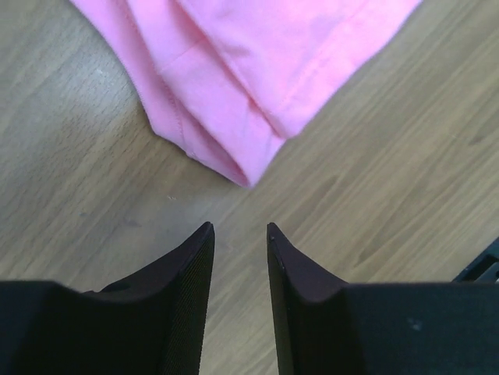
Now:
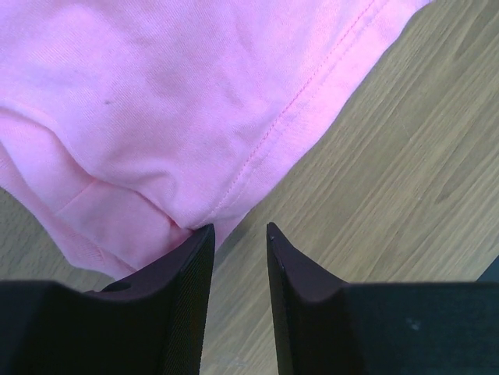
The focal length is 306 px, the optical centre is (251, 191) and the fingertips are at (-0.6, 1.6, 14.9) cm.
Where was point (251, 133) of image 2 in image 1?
[322, 30]
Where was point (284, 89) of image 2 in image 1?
out of view
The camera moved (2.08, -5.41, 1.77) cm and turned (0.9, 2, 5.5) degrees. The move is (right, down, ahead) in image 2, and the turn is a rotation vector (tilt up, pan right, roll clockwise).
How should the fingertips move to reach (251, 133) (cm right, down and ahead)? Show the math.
Same point in image 1: (322, 30)
Lens distortion: small
Corrected for the turn = (322, 30) rotated by (-0.9, -2, -5.5) degrees = (295, 32)
Parallax in y = 32 - 133 = -101 px
Pixels from centre = 32 - 191 = -159 px
Depth = (focal length * move down - pixels from centre * move ahead) / parallax = (306 * (-5.41) - (-159) * 1.77) / (-101) = (-1655.46 - (-281.43)) / (-101) = -1374.03 / (-101) = 13.6 cm
Right of the camera = (x - centre x) * depth / focal length = (251 - 251) * 13.6 / 306 = 0.0 cm
Down from the camera = (y - centre y) * depth / focal length = (133 - 191) * 13.6 / 306 = -2.6 cm
From the fingertips = (right, down, depth) - fingertips = (0.0, -2.6, 13.6) - (-0.6, 1.6, 14.9) = (0.6, -4.2, -1.3) cm
If I closed now, would that point be between the fingertips? no
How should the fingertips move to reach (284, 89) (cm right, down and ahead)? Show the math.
Same point in image 1: out of view, so can't triangulate
Depth ≈ 13.2 cm
Right of the camera = (x - centre x) * depth / focal length = (284 - 251) * 13.2 / 306 = 1.4 cm
Down from the camera = (y - centre y) * depth / focal length = (89 - 191) * 13.2 / 306 = -4.4 cm
From the fingertips = (right, down, depth) - fingertips = (1.4, -4.4, 13.2) - (-0.6, 1.6, 14.9) = (2.0, -6.0, -1.7) cm
If I closed now, would that point be between the fingertips? no
